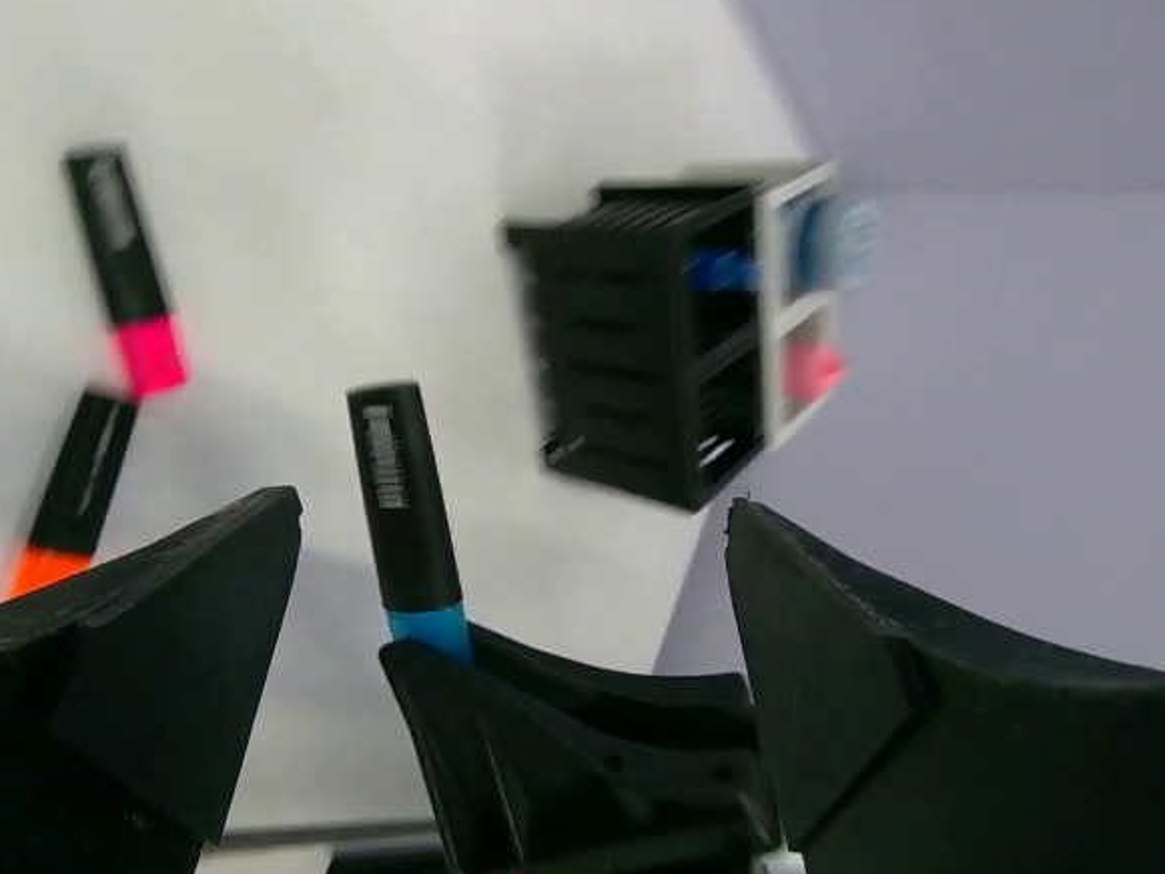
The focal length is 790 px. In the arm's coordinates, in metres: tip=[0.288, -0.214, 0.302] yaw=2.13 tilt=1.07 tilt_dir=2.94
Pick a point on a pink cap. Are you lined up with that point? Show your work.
Pink cap: at (149, 343)
Where the gripper would land if lowered straight down: (5, 384)
Error right in the picture ~ 0.052 m
Error up in the picture ~ 0.013 m
Picture right, in the arm's axes = (cos(yaw), sin(yaw)) = (cos(2.13), sin(2.13)) = (-0.531, 0.848)
Picture up, in the arm's axes = (-sin(yaw), cos(yaw)) = (-0.848, -0.531)
Move = error right * picture right + error up * picture up = 0.052 * (-0.531, 0.848) + 0.013 * (-0.848, -0.531) = (-0.039, 0.037) m
Target = tip + move = (0.288, -0.214) + (-0.039, 0.037) = (0.249, -0.177) m
Length of the move = sqrt((-0.039)**2 + 0.037**2) = 0.054 m
Lined up (within 0.02 m)? 0.054 >= 0.02, so no
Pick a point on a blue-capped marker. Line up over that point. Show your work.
Blue-capped marker: at (422, 594)
Where the gripper would land if lowered straight down: (5, 384)
Error right in the picture ~ 0.055 m
Error up in the picture ~ -0.058 m
Picture right, in the arm's axes = (cos(yaw), sin(yaw)) = (cos(2.13), sin(2.13)) = (-0.531, 0.848)
Picture up, in the arm's axes = (-sin(yaw), cos(yaw)) = (-0.848, -0.531)
Move = error right * picture right + error up * picture up = 0.055 * (-0.531, 0.848) + (-0.058) * (-0.848, -0.531) = (0.020, 0.077) m
Target = tip + move = (0.288, -0.214) + (0.020, 0.077) = (0.308, -0.137) m
Length of the move = sqrt(0.020**2 + 0.077**2) = 0.080 m
Lined up already (within 0.02 m)? 0.080 >= 0.02, so no
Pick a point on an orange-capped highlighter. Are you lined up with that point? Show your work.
Orange-capped highlighter: at (61, 550)
Where the gripper would land if lowered straight down: (5, 384)
Error right in the picture ~ 0.010 m
Error up in the picture ~ -0.071 m
Picture right, in the arm's axes = (cos(yaw), sin(yaw)) = (cos(2.13), sin(2.13)) = (-0.531, 0.848)
Picture up, in the arm's axes = (-sin(yaw), cos(yaw)) = (-0.848, -0.531)
Move = error right * picture right + error up * picture up = 0.010 * (-0.531, 0.848) + (-0.071) * (-0.848, -0.531) = (0.055, 0.046) m
Target = tip + move = (0.288, -0.214) + (0.055, 0.046) = (0.343, -0.168) m
Length of the move = sqrt(0.055**2 + 0.046**2) = 0.072 m
Lined up (within 0.02 m)? 0.072 >= 0.02, so no
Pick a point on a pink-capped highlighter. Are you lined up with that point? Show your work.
Pink-capped highlighter: at (135, 299)
Where the gripper would land if lowered straight down: (5, 384)
Error right in the picture ~ 0.048 m
Error up in the picture ~ 0.033 m
Picture right, in the arm's axes = (cos(yaw), sin(yaw)) = (cos(2.13), sin(2.13)) = (-0.531, 0.848)
Picture up, in the arm's axes = (-sin(yaw), cos(yaw)) = (-0.848, -0.531)
Move = error right * picture right + error up * picture up = 0.048 * (-0.531, 0.848) + 0.033 * (-0.848, -0.531) = (-0.053, 0.023) m
Target = tip + move = (0.288, -0.214) + (-0.053, 0.023) = (0.235, -0.191) m
Length of the move = sqrt((-0.053)**2 + 0.023**2) = 0.058 m
Lined up (within 0.02 m)? 0.058 >= 0.02, so no
